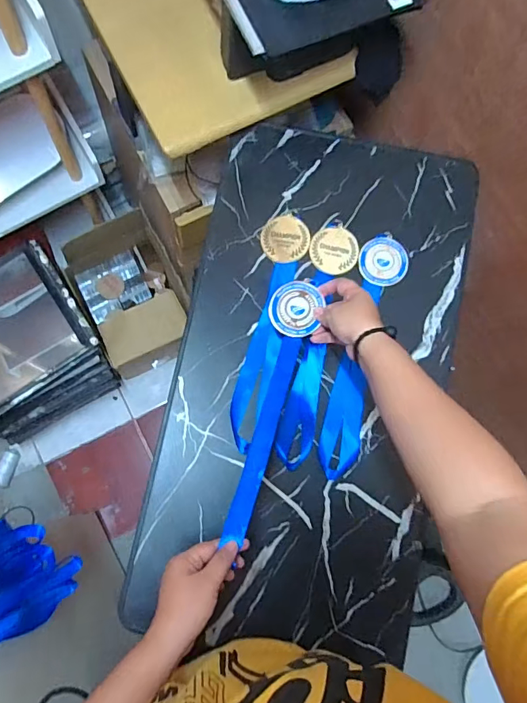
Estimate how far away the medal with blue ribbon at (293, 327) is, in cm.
56.5
